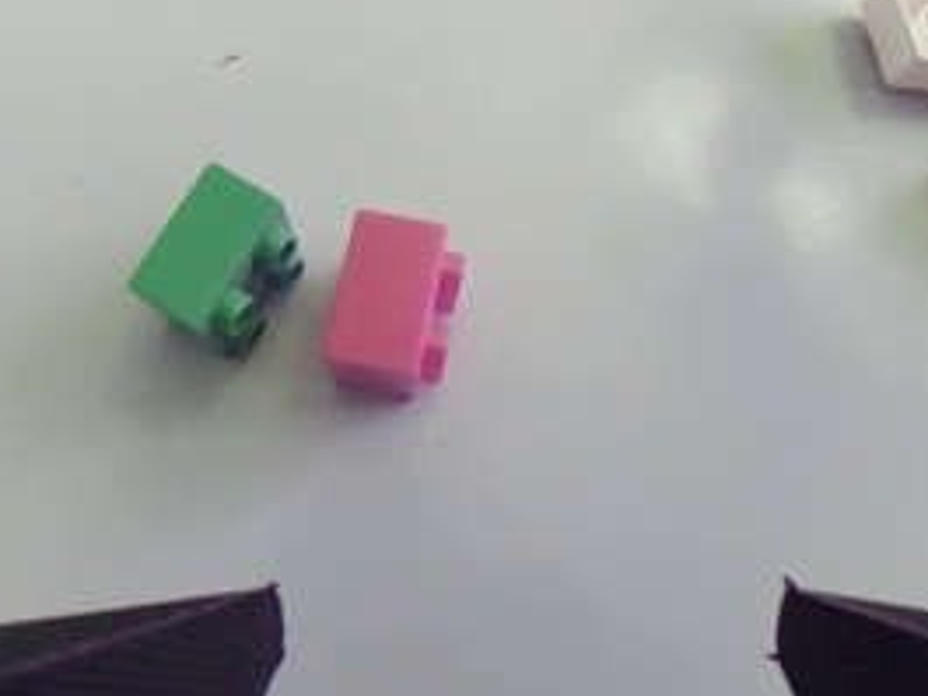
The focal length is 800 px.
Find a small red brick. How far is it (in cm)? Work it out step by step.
Pixel: (390, 302)
Endpoints: (334, 294), (445, 315)
Size in the image = √((445 - 334)² + (315 - 294)²) = 113 px
True size ≈ 2.2 cm
Distance = focal length · true size / size in the image = 800 · 2.2 / 113 = 15.6 cm
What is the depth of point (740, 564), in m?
0.186
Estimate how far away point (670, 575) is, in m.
0.183
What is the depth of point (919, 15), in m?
0.198
